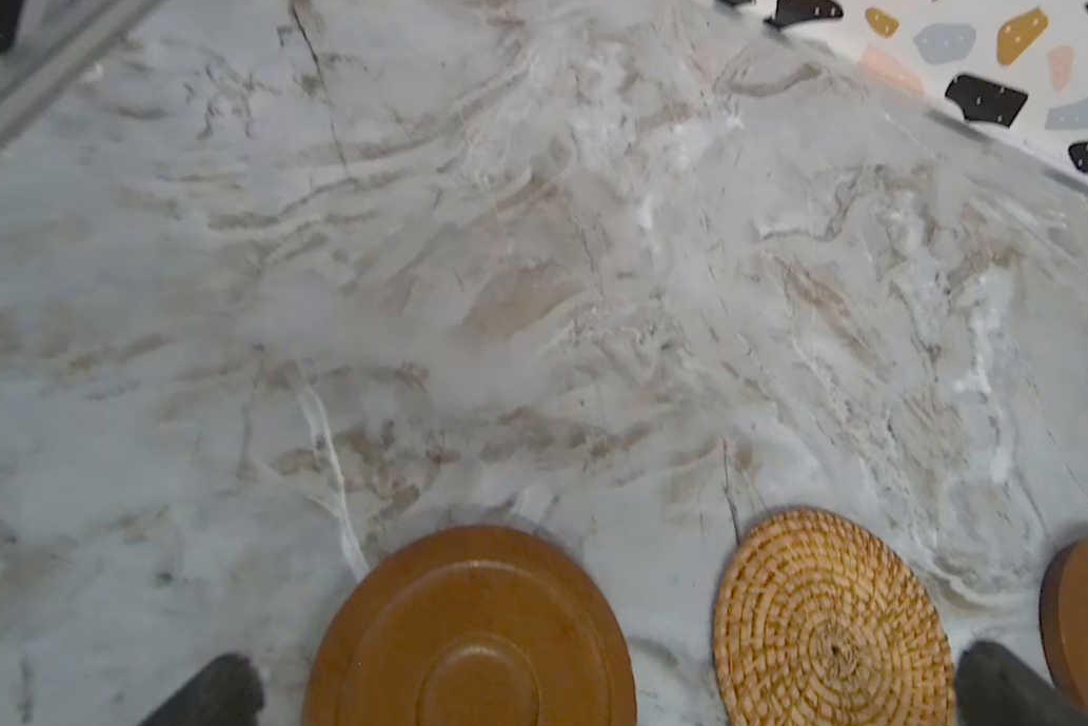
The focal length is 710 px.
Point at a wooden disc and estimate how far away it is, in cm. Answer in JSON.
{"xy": [471, 690], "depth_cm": 24.1}
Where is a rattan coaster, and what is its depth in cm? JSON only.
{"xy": [829, 638], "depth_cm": 28.4}
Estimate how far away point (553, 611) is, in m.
0.256
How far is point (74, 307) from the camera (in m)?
0.264
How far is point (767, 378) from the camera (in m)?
0.343
